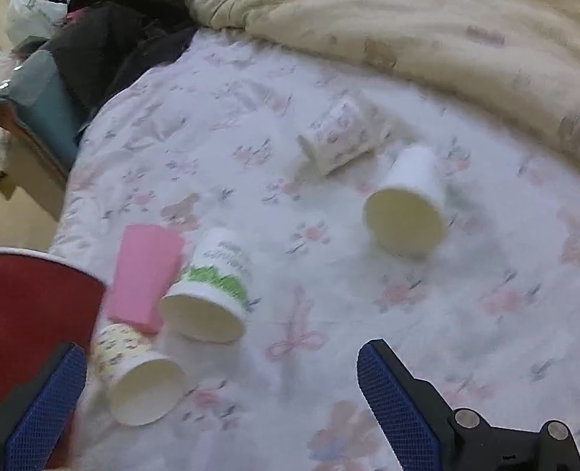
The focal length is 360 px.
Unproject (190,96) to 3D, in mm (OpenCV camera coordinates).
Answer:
(-167, -246, 589)

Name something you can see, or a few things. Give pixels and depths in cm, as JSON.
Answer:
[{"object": "cream duvet", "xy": [472, 6], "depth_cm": 40.5}, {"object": "floral sheet", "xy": [501, 354], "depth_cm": 22.7}]

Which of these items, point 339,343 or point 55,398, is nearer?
point 55,398

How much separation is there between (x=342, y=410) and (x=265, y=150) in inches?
12.69

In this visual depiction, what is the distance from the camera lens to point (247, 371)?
282mm

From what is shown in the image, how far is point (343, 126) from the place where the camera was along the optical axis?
362 mm

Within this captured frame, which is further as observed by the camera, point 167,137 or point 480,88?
point 167,137

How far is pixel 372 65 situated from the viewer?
47.4 cm

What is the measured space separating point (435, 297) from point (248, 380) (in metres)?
0.166

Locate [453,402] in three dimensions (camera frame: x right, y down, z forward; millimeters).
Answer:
(122, 115, 220)

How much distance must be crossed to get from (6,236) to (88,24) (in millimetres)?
1423

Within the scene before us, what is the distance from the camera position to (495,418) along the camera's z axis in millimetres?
200

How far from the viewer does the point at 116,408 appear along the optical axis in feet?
0.755

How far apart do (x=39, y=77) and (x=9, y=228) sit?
1522 millimetres

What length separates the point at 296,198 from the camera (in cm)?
39.0

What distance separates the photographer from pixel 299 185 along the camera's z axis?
1.317 ft

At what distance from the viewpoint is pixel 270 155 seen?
17.50 inches

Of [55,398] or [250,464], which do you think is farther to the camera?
[250,464]
